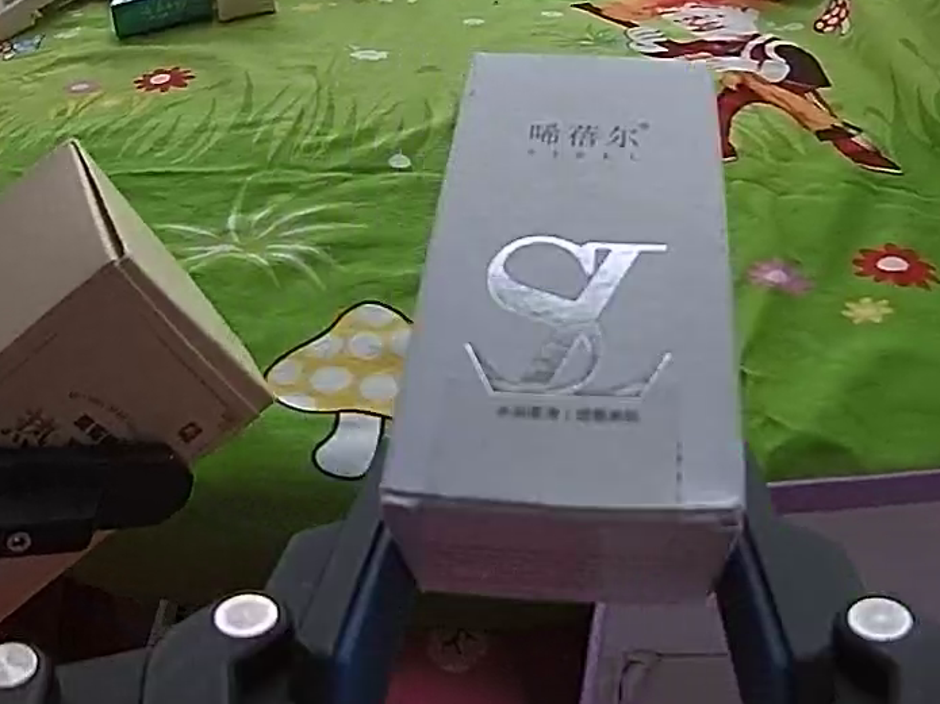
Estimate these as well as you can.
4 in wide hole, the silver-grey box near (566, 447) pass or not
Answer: Yep
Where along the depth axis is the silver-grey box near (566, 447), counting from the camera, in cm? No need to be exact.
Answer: 9 cm
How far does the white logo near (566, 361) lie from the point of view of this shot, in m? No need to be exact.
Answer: 0.10 m
